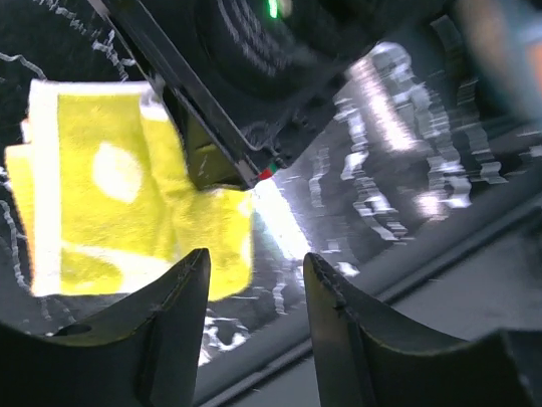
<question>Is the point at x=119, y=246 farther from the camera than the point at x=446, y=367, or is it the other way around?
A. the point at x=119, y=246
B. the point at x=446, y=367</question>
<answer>A. the point at x=119, y=246</answer>
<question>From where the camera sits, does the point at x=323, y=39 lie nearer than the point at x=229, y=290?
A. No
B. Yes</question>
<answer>B. Yes</answer>
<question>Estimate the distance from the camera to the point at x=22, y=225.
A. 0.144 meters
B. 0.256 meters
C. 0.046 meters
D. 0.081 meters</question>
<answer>B. 0.256 meters</answer>
